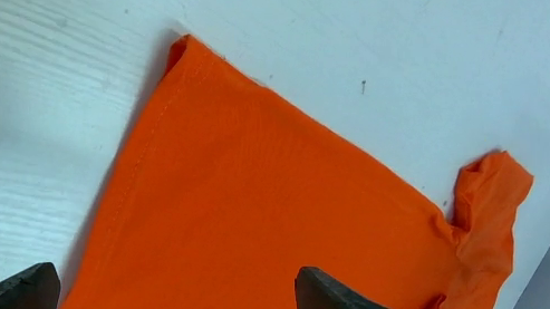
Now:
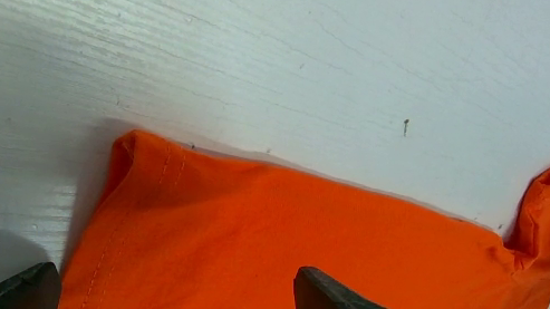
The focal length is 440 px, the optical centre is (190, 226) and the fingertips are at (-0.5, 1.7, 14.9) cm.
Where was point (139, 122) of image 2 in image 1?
[192, 30]
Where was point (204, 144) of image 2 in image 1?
[230, 59]
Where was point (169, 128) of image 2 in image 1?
[210, 41]
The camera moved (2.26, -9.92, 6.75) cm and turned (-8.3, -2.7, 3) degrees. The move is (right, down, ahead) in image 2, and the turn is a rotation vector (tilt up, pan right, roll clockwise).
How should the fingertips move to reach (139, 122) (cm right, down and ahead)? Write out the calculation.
Match in image 1: (192, 30)
Lens distortion: small
Without the rotation = (192, 30) rotated by (8.3, 2.7, -3) degrees = (201, -53)
Shift in y = -53 − 122 = -175 px
Pixels from centre = -53 − 226 = -279 px
Depth = (focal length × move down − pixels from centre × move ahead) ÷ shift = (440 × (-9.92) − (-279) × 6.75) ÷ (-175) = (-4364.8 − (-1883.25)) ÷ (-175) = -2481.55 ÷ (-175) = 14.2 cm
Right of the camera = (x − centre x) × depth ÷ focal length = (139 − 190) × 14.2 ÷ 440 = -1.6 cm
Down from the camera = (y − centre y) × depth ÷ focal length = (122 − 226) × 14.2 ÷ 440 = -3.4 cm
Offset = (right, down, depth) − fingertips = (-1.6, -3.4, 14.2) − (-0.5, 1.7, 14.9) = (-1.1, -5.1, -0.7) cm
Would the fingertips close on that exact spot? no
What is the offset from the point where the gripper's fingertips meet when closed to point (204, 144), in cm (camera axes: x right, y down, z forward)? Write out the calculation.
Match in image 1: (230, 59)
Lens distortion: small
Without the rotation = (230, 59) rotated by (8.3, 2.7, -3) degrees = (243, -22)
Shift in y = -22 − 144 = -166 px
Pixels from centre = -22 − 226 = -248 px
Depth = (focal length × move down − pixels from centre × move ahead) ÷ shift = (440 × (-9.92) − (-248) × 6.75) ÷ (-166) = (-4364.8 − (-1674)) ÷ (-166) = -2690.8 ÷ (-166) = 16.2 cm
Right of the camera = (x − centre x) × depth ÷ focal length = (204 − 190) × 16.2 ÷ 440 = 0.5 cm
Down from the camera = (y − centre y) × depth ÷ focal length = (144 − 226) × 16.2 ÷ 440 = -3.0 cm
Offset = (right, down, depth) − fingertips = (0.5, -3.0, 16.2) − (-0.5, 1.7, 14.9) = (1.0, -4.7, 1.3) cm
Would the fingertips close on that exact spot? no
